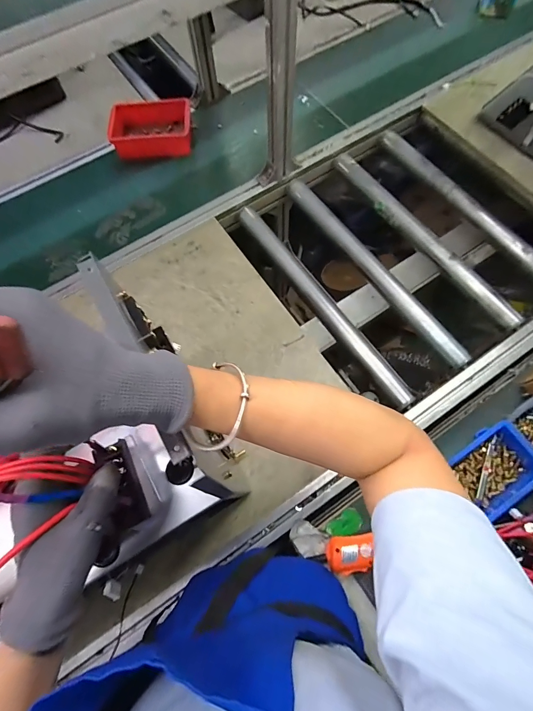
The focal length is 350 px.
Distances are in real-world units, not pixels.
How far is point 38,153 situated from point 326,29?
91.5cm

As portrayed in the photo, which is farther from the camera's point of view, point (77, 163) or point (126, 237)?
point (77, 163)

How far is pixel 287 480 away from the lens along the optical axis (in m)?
0.603

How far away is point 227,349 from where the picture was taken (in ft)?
2.276

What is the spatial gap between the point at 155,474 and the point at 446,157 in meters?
1.630

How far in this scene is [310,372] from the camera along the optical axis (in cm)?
67.5

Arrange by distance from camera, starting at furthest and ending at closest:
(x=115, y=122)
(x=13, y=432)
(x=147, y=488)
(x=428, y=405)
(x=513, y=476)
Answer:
(x=115, y=122)
(x=428, y=405)
(x=513, y=476)
(x=147, y=488)
(x=13, y=432)

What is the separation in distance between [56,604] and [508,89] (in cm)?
131.6

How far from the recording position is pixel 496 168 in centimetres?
84.1

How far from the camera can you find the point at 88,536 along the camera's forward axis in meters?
0.262

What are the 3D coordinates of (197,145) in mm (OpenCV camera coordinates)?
(-180, -545, 897)

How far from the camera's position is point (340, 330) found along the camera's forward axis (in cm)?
73.8

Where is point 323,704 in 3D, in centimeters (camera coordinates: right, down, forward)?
(3.1, 19.2, 19.0)

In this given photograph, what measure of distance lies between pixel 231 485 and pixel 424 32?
54.04 inches

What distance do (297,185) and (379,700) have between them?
91.7cm

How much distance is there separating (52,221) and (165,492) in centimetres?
80.6

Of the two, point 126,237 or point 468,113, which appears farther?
point 468,113

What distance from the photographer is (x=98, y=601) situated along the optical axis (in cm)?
55.8

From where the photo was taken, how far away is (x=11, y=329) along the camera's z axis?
142 mm

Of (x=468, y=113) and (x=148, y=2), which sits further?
(x=468, y=113)

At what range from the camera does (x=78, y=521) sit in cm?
26.3

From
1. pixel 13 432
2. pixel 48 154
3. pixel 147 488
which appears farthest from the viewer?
pixel 48 154

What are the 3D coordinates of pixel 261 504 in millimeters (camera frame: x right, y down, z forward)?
(-9, 255, 592)
